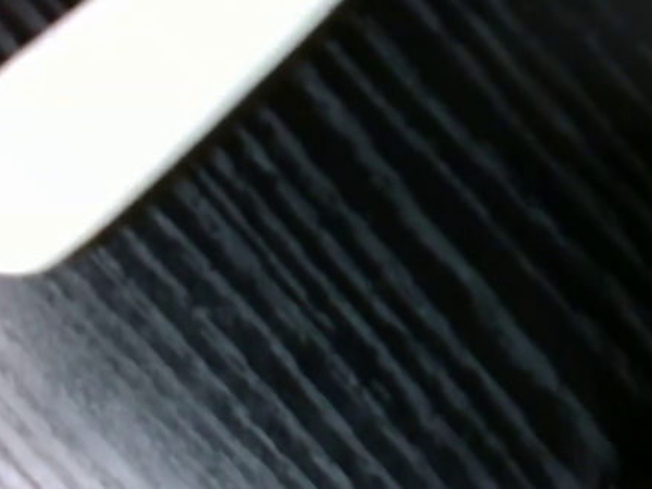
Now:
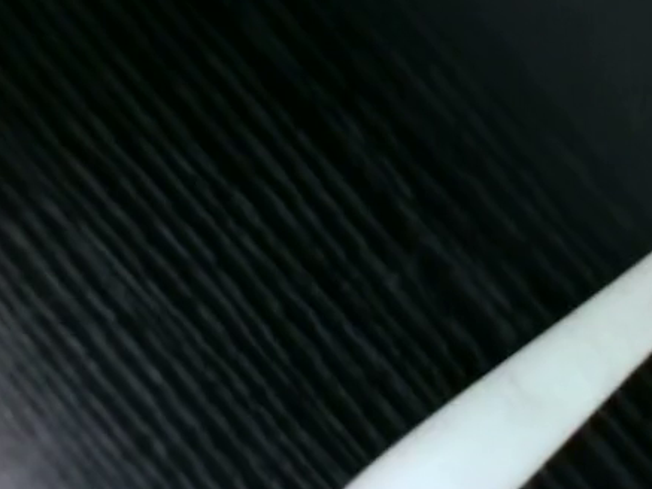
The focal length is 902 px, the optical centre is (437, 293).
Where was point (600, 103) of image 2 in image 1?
out of view
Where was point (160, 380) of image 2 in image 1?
out of view
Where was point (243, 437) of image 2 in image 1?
out of view
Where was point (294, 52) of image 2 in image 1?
out of view
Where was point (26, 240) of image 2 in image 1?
out of view
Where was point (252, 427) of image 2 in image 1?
out of view
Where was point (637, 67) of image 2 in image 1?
out of view
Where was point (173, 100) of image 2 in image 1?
out of view
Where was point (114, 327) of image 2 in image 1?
out of view
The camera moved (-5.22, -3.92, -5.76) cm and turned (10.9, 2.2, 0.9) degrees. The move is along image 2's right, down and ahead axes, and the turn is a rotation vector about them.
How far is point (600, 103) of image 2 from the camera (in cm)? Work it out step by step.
Same point in image 1: out of view, so can't triangulate
Depth ≈ 17.7 cm
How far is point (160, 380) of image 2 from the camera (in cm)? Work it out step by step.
Same point in image 1: out of view, so can't triangulate
Depth ≈ 17.6 cm
